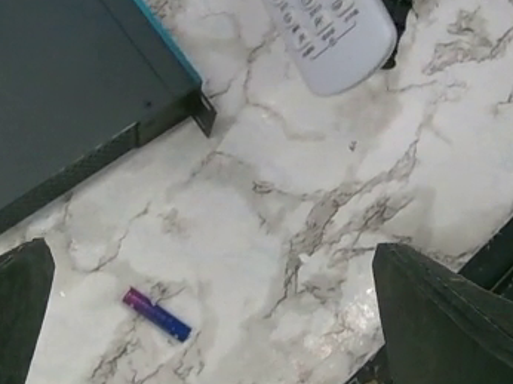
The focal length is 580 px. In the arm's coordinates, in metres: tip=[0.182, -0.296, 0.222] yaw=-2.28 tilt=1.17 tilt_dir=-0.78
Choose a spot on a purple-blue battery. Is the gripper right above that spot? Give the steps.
Purple-blue battery: at (157, 315)
Where the gripper would land: (172, 316)
Gap right in the image ≈ -0.008 m
Gap up in the image ≈ 0.001 m
Image right, in the arm's axes = (cos(yaw), sin(yaw)) = (cos(-2.28), sin(-2.28)) = (-0.651, -0.759)
Image up, in the arm's axes = (-sin(yaw), cos(yaw)) = (0.759, -0.651)
Move = gap right × image right + gap up × image up = -0.008 × (-0.651, -0.759) + 0.001 × (0.759, -0.651) = (0.006, 0.005) m
New position = tip + move = (0.182, -0.296) + (0.006, 0.005) = (0.188, -0.291) m
Length of the move = √(0.006² + 0.005²) = 0.008 m
Lined up (within 0.02 m)? 0.008 < 0.02, so yes
